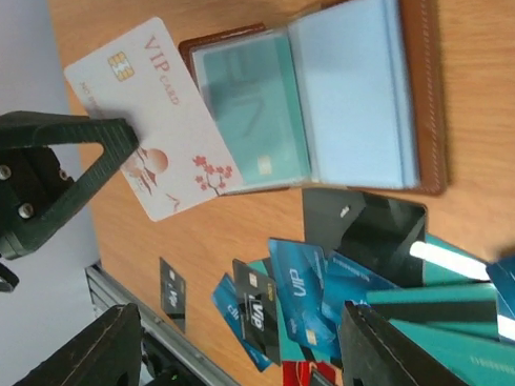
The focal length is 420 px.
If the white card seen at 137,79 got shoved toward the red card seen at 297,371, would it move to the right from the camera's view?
yes
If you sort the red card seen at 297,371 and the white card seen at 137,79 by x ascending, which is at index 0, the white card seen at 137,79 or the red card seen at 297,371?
the white card
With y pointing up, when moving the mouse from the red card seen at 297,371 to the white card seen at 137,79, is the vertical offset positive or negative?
positive
